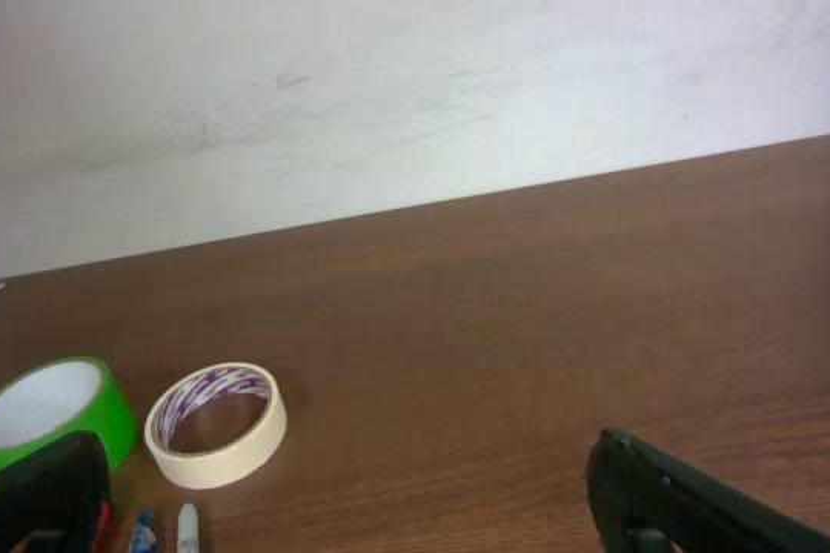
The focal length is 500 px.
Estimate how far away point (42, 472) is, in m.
0.076
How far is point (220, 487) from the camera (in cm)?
30.4
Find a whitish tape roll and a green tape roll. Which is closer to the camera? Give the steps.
Whitish tape roll: at (208, 469), depth ≈ 29.8 cm
Green tape roll: at (62, 400), depth ≈ 36.0 cm
Comparison: 29.8 < 36.0
Closer: whitish tape roll
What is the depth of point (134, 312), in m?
0.511
